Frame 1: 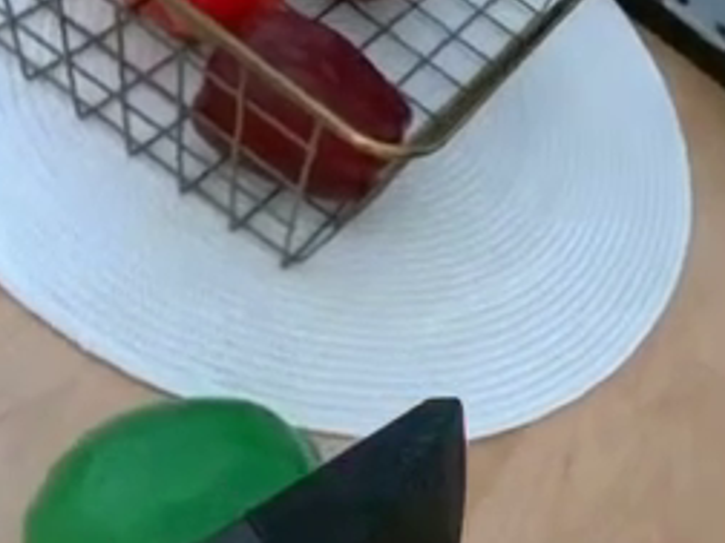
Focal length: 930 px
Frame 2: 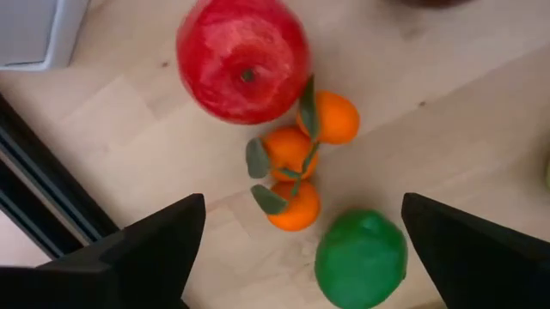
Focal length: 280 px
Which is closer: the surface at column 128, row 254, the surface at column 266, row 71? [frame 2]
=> The surface at column 128, row 254
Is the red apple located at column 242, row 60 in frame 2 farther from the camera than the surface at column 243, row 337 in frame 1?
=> Nope
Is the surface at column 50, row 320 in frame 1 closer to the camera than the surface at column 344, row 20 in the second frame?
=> Nope
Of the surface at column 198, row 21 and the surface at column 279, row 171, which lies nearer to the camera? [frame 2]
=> The surface at column 198, row 21
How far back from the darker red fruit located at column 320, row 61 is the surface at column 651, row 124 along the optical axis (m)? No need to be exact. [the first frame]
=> ~0.12 m
